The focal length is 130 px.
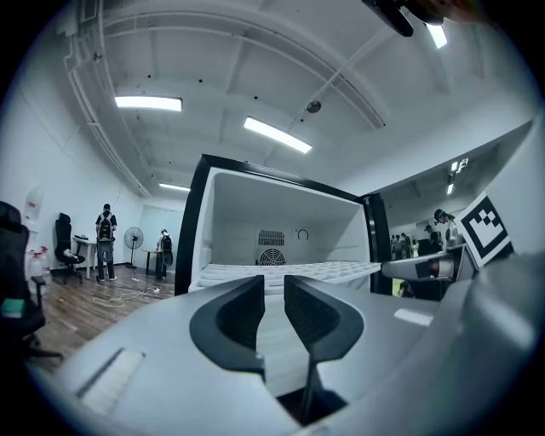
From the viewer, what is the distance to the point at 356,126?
2.152 m

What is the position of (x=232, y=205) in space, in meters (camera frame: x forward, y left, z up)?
(0.273, 0.093, 0.016)

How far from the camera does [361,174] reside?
2331mm

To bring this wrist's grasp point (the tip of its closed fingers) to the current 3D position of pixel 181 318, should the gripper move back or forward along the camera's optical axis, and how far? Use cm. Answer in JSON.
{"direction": "back", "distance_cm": 7.0}

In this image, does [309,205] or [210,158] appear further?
[309,205]

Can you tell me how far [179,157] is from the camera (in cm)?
318.7

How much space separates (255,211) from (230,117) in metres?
2.898

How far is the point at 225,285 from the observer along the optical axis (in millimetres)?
78

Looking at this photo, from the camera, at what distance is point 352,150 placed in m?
2.481

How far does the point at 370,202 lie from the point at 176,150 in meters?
4.353

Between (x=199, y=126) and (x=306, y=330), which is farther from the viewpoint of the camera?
(x=199, y=126)

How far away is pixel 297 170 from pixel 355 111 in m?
2.164

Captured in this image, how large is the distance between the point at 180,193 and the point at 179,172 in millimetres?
837

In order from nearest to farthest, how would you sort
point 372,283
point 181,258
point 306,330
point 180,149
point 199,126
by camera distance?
1. point 306,330
2. point 181,258
3. point 372,283
4. point 199,126
5. point 180,149

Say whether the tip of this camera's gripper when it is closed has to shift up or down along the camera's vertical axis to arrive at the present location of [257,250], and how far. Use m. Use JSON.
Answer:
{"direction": "down", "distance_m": 0.061}

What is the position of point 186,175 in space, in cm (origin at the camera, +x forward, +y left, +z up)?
(398.7, 318.2, 134.2)

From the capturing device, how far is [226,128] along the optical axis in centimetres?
249.1

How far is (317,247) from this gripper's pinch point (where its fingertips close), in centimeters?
37.2

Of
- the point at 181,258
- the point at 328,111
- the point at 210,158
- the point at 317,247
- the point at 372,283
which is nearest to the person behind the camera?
the point at 181,258

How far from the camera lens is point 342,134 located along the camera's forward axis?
243.7 cm

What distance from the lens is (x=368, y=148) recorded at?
84.76 inches

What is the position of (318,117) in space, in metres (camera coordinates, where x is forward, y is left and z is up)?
(2.106, -0.854, 1.891)

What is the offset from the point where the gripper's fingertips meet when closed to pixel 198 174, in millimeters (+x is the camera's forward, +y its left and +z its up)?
(59, 119, 109)

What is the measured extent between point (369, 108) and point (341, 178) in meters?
1.583

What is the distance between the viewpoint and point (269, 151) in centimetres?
315.0

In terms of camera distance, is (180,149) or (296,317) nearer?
(296,317)

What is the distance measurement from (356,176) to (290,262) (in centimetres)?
282.5
